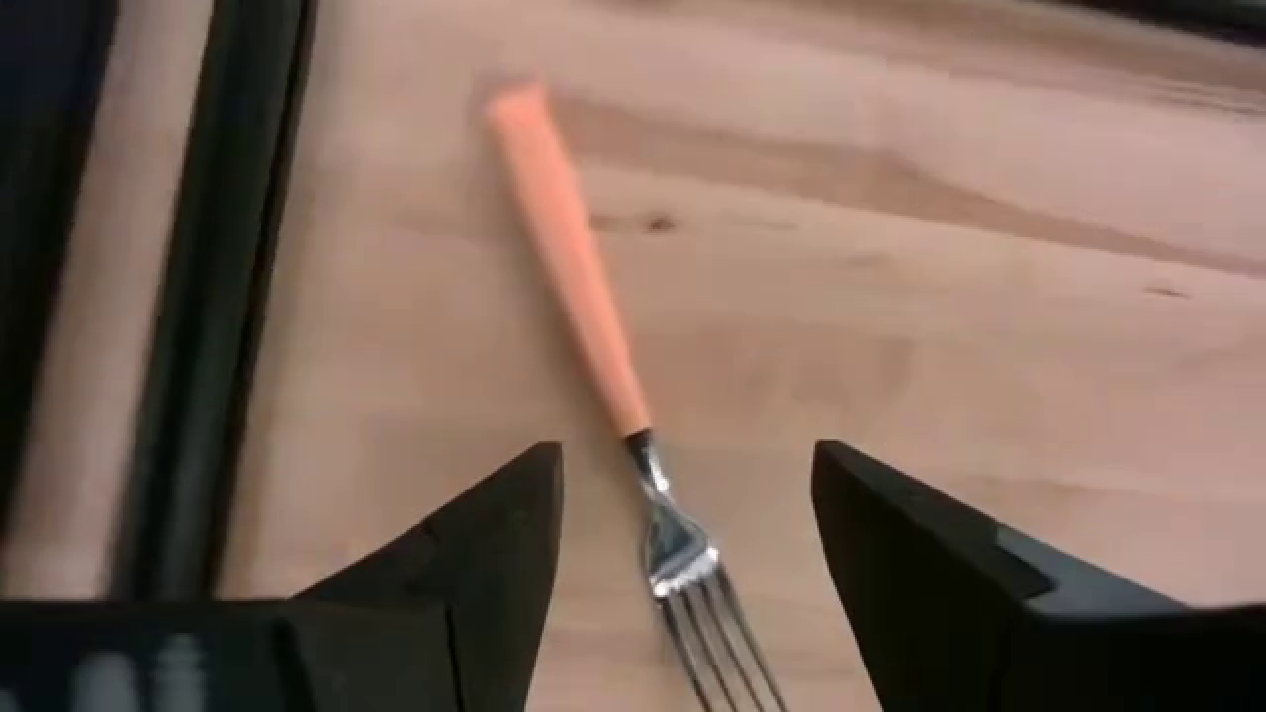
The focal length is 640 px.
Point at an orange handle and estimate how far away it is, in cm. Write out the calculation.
Pixel: (546, 186)
Opposite edges: (512, 88), (633, 431)
Apparent size = √((633 - 512)² + (431 - 88)²) = 364 px
Real size ≈ 11.7 cm
Depth = focal length × real size / apparent size = 640 × 11.7 / 364 = 20.6 cm
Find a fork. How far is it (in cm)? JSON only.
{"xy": [687, 580], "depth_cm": 20.2}
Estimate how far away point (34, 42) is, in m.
0.17
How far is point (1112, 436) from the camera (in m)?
0.23
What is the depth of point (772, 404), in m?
0.21
